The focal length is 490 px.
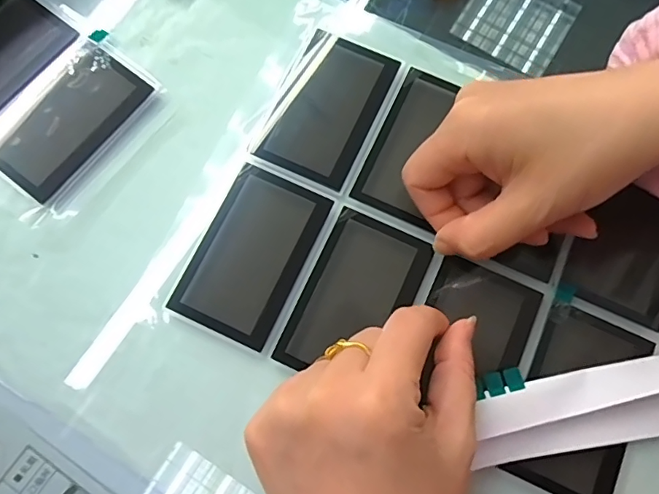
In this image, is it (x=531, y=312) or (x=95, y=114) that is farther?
(x=95, y=114)

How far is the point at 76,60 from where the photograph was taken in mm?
275

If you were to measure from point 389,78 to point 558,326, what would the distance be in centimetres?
16.0

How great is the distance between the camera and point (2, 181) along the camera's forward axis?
0.259 meters

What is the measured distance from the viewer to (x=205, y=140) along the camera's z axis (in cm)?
27.1

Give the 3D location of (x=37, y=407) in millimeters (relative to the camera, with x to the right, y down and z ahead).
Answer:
(-140, 77, 235)

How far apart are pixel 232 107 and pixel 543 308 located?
0.196m

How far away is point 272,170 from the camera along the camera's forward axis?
0.854ft

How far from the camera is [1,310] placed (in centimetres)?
24.7

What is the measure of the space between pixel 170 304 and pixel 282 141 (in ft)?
0.338

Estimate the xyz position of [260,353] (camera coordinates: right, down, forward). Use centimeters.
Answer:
(-3.3, 5.1, 23.6)

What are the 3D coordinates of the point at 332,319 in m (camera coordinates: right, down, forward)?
(0.002, 0.036, 0.244)

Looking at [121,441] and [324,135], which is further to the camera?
[324,135]

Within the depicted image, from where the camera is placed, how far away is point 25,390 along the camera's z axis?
23.8 centimetres

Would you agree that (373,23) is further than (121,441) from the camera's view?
Yes

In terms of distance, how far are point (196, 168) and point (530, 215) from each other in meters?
0.172

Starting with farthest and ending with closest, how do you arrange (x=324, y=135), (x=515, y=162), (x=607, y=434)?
(x=324, y=135), (x=607, y=434), (x=515, y=162)

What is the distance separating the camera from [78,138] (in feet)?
0.877

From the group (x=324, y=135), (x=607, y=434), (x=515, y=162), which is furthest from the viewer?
(x=324, y=135)

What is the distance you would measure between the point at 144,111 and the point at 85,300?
10.7 centimetres

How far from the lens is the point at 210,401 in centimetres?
23.4

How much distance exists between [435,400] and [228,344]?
0.100m

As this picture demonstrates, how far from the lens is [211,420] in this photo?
0.765 feet
